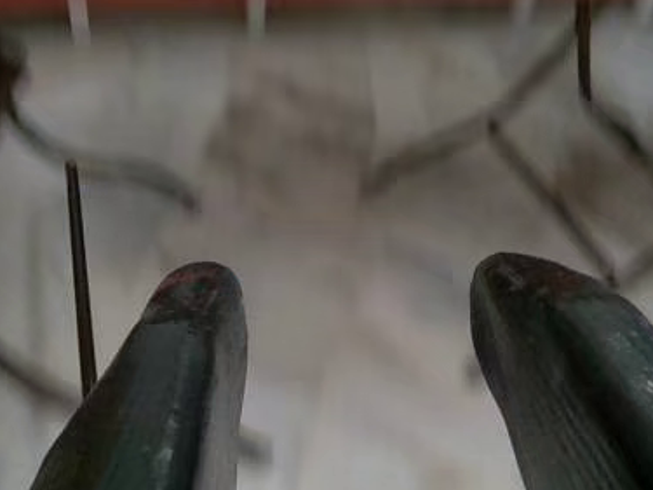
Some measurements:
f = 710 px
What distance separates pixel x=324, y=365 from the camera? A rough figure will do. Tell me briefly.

Measured from the camera, pixel x=324, y=365 is 40 inches away.

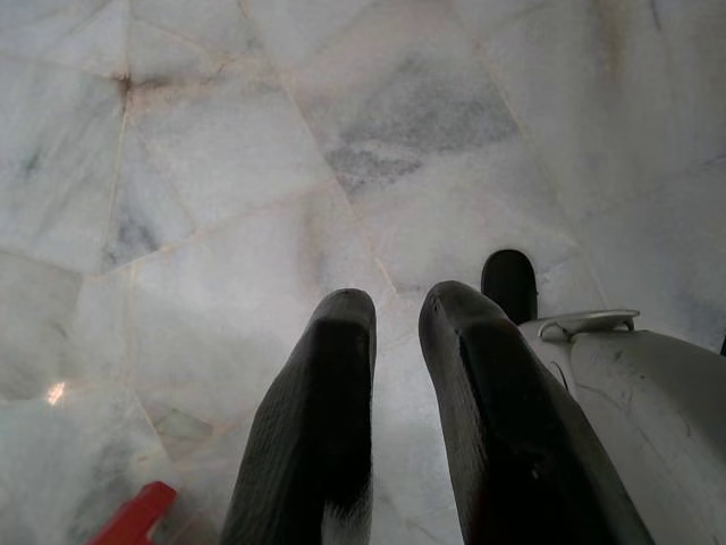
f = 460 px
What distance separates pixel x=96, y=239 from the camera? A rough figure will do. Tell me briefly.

Measured from the camera, pixel x=96, y=239 is 30 inches away.

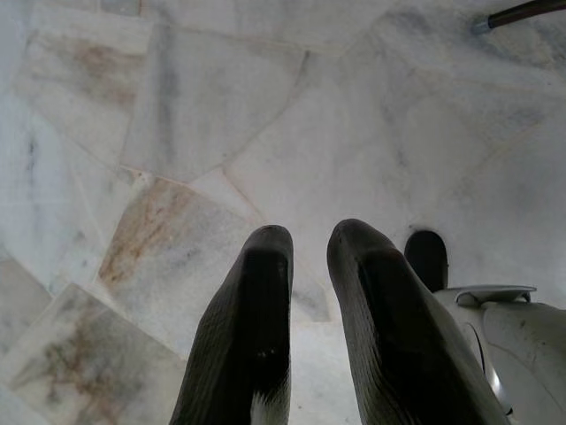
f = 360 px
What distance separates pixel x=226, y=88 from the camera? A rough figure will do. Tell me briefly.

Measured from the camera, pixel x=226, y=88 is 30 inches away.

